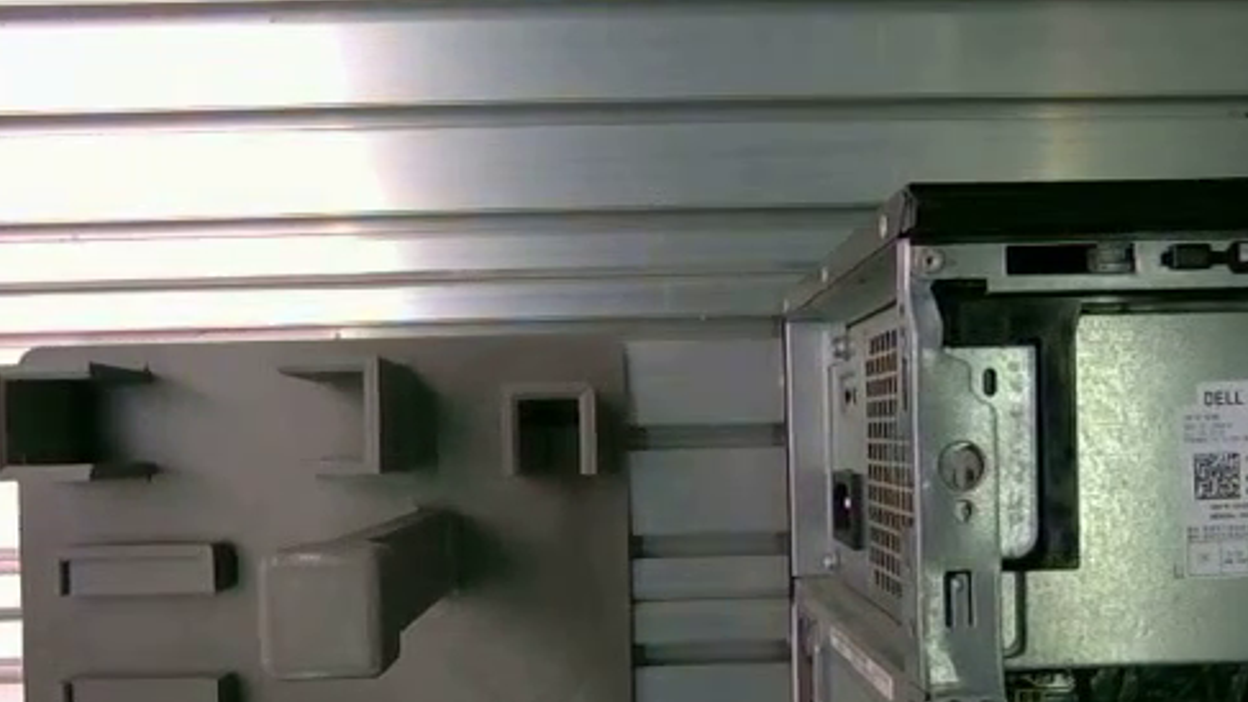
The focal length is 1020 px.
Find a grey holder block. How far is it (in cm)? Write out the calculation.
Pixel: (344, 600)
Edge pixels: (357, 534), (357, 677)
Span in pixels = 677 - 534 = 143 px
Actual span ≈ 3.2 cm
Distance from the camera = focal length × actual span / span in pixels = 1020 × 3.2 / 143 = 22.8 cm
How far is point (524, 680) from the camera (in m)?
0.37
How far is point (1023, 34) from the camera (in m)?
0.38
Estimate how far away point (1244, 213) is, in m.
0.20
